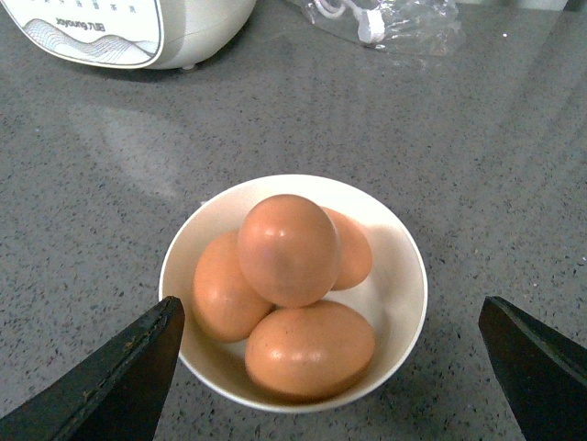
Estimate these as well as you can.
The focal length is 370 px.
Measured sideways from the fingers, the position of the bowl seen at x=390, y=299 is four centimetres to the right.
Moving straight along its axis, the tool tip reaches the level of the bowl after six centimetres.
